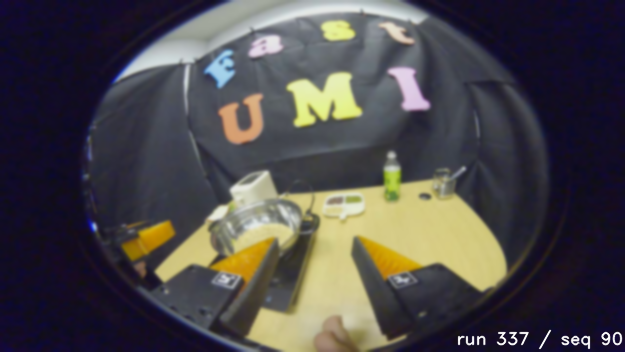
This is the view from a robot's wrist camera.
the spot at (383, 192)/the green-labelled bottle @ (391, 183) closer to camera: The green-labelled bottle @ (391, 183).
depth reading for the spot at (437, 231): 13.3 in.
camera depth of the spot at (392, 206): 20.9 in.
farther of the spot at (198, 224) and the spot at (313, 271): The spot at (198, 224).
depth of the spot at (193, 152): 32.2 in.
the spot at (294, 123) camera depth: 31.6 in.
